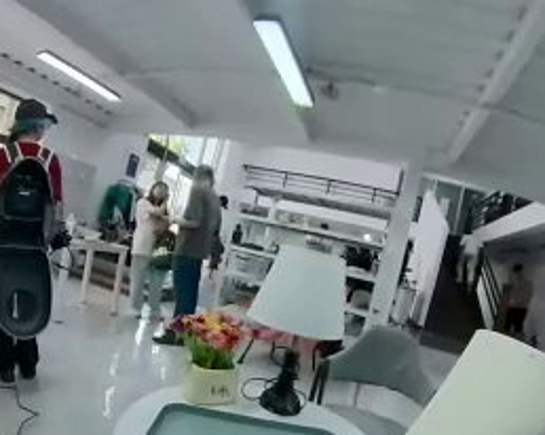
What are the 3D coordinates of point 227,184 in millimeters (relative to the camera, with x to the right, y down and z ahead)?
(-722, -529, 5210)

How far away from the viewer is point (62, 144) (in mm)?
4555

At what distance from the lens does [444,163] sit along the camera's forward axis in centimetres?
391.6

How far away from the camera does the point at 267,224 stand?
13.583 feet

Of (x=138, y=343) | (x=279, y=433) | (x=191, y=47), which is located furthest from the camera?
(x=191, y=47)

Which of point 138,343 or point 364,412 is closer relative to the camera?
point 364,412

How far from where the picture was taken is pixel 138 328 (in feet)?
9.442

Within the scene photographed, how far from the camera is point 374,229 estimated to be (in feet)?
13.182

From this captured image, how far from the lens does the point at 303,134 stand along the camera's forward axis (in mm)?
4367

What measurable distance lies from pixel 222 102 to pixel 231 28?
5.036 feet

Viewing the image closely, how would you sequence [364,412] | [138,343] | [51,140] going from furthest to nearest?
[51,140] → [138,343] → [364,412]

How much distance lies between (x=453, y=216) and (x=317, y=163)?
9.743 ft

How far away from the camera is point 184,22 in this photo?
110.02 inches

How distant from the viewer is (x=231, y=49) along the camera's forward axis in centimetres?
309.6

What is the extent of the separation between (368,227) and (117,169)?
14.014ft

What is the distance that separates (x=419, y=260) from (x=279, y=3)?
187.06 inches

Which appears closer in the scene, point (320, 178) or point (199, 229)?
point (199, 229)

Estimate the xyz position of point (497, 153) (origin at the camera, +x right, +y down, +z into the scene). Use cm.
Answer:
(265.8, -89.9, 340.3)

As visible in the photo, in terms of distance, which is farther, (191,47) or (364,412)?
(191,47)

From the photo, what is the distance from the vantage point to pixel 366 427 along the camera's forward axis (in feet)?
3.331

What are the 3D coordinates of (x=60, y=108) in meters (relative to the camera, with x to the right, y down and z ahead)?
(-3.137, -1.736, 4.451)

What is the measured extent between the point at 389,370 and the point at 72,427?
1528 mm

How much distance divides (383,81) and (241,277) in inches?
104.92
